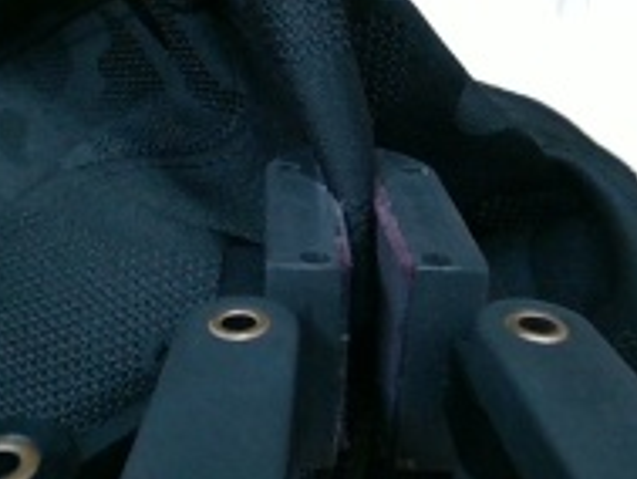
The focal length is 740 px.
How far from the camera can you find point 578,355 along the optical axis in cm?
7.0

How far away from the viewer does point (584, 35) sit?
25.2 cm

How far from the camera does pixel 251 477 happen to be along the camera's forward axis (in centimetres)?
5.4

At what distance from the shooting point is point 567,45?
0.26 metres

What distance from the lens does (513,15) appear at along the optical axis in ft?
0.89

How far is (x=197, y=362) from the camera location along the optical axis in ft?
0.22

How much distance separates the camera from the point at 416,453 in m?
0.09

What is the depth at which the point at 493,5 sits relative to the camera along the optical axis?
277 mm
